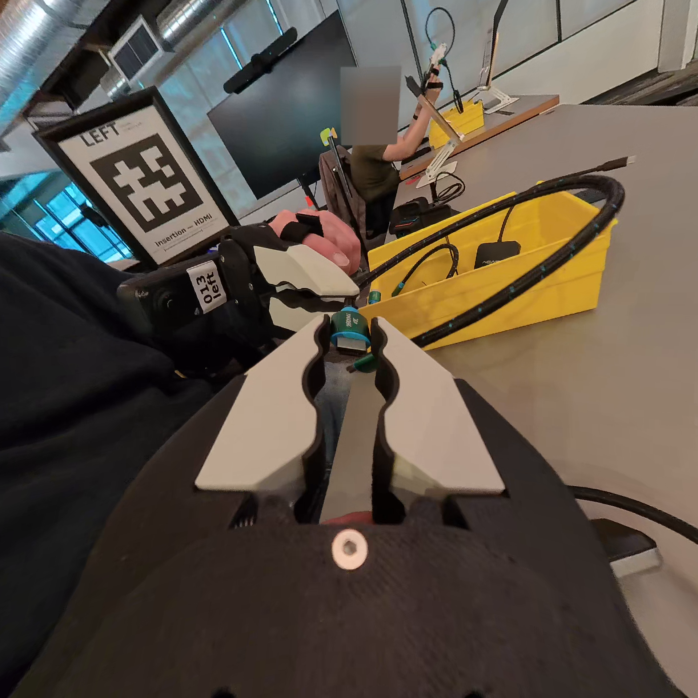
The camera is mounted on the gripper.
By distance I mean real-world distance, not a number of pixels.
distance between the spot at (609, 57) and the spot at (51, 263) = 564.0 centimetres
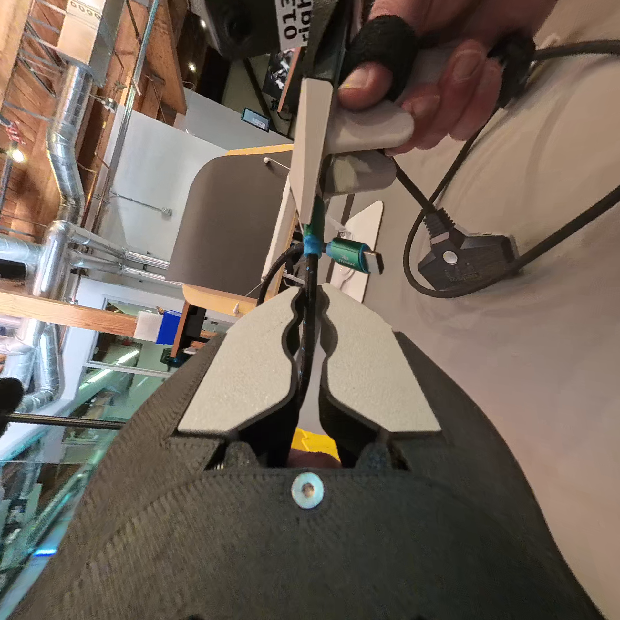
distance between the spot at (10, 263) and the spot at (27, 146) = 153.2 centimetres
